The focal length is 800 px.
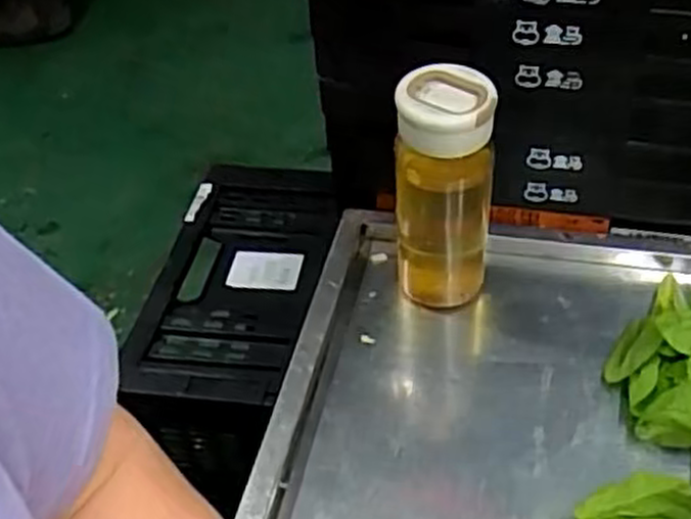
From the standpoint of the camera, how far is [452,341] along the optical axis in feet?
2.165

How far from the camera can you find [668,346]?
58.2cm

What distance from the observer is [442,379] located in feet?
2.070

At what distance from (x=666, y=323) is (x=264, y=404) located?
1.504ft

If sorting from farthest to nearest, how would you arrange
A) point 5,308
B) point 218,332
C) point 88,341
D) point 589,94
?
point 218,332 → point 589,94 → point 88,341 → point 5,308

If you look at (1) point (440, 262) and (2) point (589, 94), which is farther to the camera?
(1) point (440, 262)

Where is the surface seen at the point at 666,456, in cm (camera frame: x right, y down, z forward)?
(23.0, 14.1, 56.7)

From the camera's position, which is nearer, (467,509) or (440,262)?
(467,509)

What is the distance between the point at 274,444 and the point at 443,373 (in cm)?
15.0

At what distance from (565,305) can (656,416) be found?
5.67 inches

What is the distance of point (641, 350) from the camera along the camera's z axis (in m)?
0.603

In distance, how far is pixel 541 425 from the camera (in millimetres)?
594

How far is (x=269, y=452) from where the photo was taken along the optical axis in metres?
0.554

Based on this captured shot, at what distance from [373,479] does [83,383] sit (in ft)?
0.947

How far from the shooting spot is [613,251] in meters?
0.690

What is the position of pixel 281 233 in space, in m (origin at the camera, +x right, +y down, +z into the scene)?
(-0.082, -0.036, 1.074)

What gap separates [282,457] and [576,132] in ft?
1.100

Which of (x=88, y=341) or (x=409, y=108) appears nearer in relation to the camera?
(x=88, y=341)

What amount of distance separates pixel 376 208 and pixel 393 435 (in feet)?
0.726

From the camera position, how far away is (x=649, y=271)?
69.0 cm

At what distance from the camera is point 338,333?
2.142 feet

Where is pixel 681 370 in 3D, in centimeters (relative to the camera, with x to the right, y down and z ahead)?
(24.3, 8.1, 56.6)

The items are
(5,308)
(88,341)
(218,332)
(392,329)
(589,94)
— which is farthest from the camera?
(218,332)
